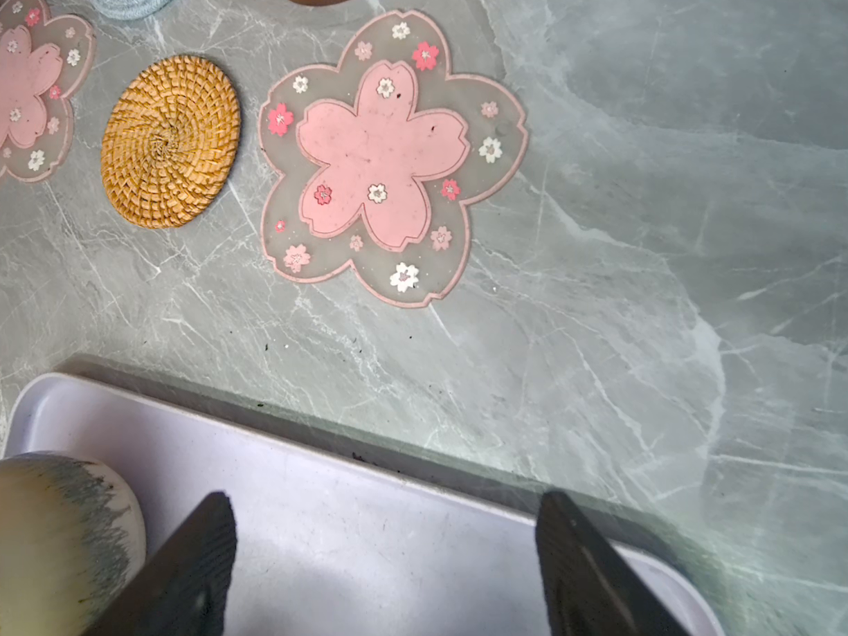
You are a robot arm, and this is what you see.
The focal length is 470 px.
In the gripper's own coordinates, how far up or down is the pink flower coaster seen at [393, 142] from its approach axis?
0.9 inches up

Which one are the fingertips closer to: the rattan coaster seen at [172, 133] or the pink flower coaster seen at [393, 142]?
The pink flower coaster

